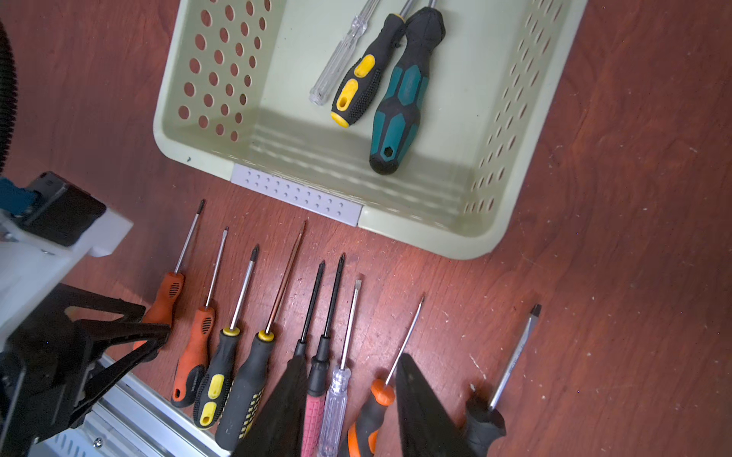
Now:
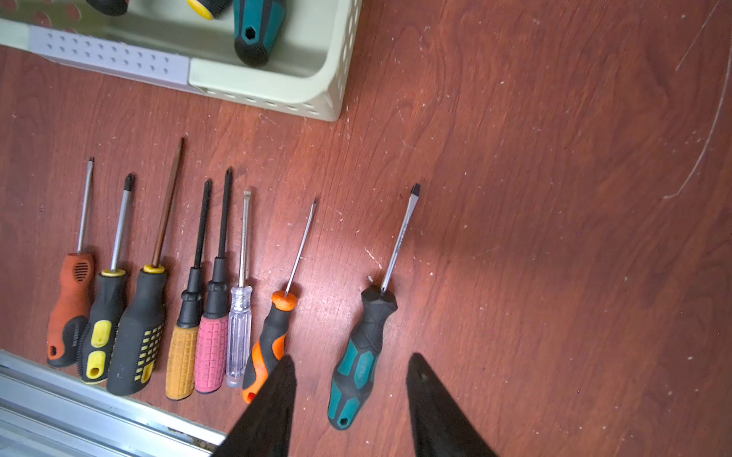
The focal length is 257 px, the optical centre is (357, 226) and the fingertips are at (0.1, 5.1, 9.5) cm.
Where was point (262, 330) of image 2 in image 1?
[357, 416]
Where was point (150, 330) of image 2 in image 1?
[257, 393]
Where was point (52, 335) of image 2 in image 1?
[179, 379]
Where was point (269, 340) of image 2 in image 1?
[366, 432]
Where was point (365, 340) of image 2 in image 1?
out of view
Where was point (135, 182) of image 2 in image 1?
[259, 253]
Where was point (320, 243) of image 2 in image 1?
[422, 340]
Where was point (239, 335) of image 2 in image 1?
[335, 416]
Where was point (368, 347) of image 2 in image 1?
out of view
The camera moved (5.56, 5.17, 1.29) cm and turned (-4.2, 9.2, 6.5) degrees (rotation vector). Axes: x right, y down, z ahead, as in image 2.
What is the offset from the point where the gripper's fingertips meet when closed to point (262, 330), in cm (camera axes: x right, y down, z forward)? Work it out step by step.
Same point in image 1: (357, 416)
Lens distortion: small
With the camera's turn undone = (357, 416) rotated by (4.2, -9.2, -6.5) degrees = (336, 391)
Disparity in x = 336 - 262 = 74 px
Pixels from centre = 336 - 357 = -21 px
Depth = (focal length × move right - pixels from centre × move ahead) / disparity = (257 × 5.56 - (-21) × 1.29) / 74 = (1428.92 - (-27.09)) / 74 = 1456.01 / 74 = 19.7 cm
Right of the camera ≈ -7.3 cm
Down from the camera ≈ 7.5 cm
From the fingertips = (right, down, depth) - fingertips = (-7.3, 7.5, 19.7) - (0.1, 5.1, 9.5) = (-7.4, 2.4, 10.2) cm
Is that point where the fingertips would close? no
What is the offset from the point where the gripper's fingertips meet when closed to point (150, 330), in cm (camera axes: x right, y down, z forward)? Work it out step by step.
Same point in image 1: (257, 393)
Lens distortion: small
With the camera's turn undone = (257, 393) rotated by (4.2, -9.2, -6.5) degrees = (232, 391)
Disparity in x = 232 - 150 = 82 px
Pixels from centre = 232 - 357 = -125 px
Depth = (focal length × move right - pixels from centre × move ahead) / disparity = (257 × 5.56 - (-125) × 1.29) / 82 = (1428.92 - (-161.25)) / 82 = 1590.17 / 82 = 19.4 cm
Right of the camera ≈ -15.6 cm
Down from the camera ≈ 7.4 cm
From the fingertips = (right, down, depth) - fingertips = (-15.6, 7.4, 19.4) - (0.1, 5.1, 9.5) = (-15.7, 2.3, 9.9) cm
Is that point where the fingertips would close? no
